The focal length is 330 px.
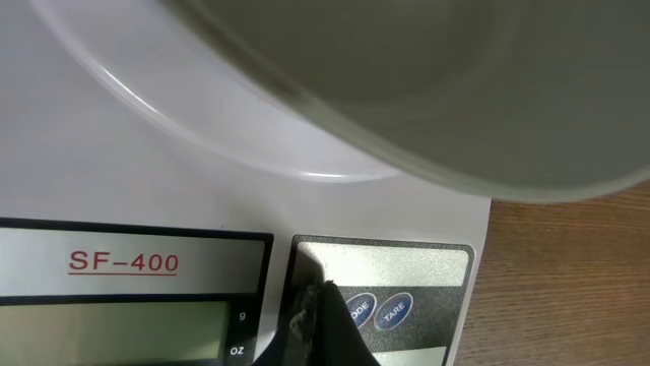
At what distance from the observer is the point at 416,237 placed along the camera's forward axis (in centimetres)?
10.9

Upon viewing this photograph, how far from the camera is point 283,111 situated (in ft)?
0.284

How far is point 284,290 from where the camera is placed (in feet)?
0.312

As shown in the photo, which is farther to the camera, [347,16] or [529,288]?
[529,288]

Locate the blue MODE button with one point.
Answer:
(358, 311)

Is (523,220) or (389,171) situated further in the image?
(523,220)

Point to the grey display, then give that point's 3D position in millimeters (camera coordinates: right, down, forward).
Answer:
[112, 333], at (-52, 37, 80)

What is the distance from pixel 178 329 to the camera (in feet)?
0.282

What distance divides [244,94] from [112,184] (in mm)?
37

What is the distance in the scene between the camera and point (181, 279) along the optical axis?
0.275 ft

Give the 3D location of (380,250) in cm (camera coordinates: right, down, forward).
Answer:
(1.7, 2.1, 10.4)

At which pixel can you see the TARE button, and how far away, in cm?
[394,307], 11.0 cm

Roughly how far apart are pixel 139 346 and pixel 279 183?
5.5 cm

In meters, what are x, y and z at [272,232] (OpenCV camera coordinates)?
(-0.015, 0.013, 0.091)

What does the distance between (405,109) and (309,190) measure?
37 millimetres

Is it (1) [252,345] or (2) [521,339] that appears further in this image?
(2) [521,339]

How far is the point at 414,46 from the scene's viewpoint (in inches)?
3.91

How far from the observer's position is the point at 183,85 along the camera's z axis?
0.078 metres

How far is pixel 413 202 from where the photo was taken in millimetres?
107
